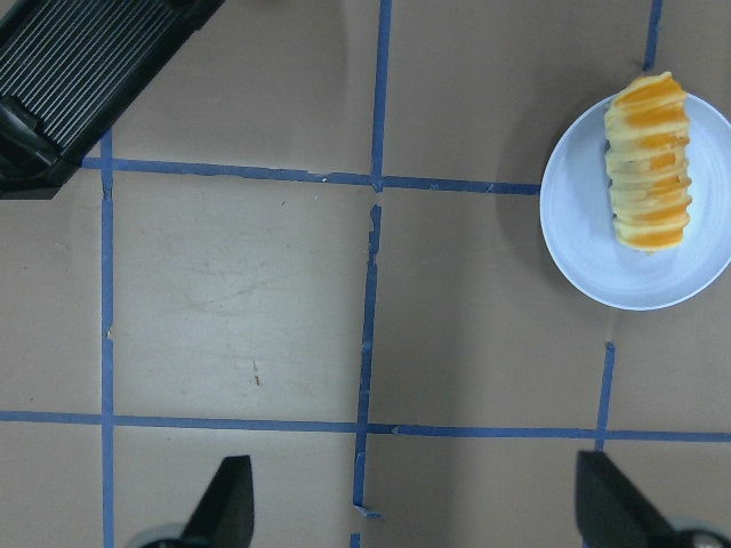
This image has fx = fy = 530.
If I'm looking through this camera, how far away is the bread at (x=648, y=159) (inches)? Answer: roughly 17.3 in
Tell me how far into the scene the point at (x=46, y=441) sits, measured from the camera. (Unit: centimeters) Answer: roughly 49.8 cm
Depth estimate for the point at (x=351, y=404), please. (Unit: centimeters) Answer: roughly 51.1 cm
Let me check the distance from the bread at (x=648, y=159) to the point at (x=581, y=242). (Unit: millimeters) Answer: roughly 94 mm
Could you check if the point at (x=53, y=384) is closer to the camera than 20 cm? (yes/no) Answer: no
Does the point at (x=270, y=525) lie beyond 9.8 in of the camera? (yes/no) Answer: yes
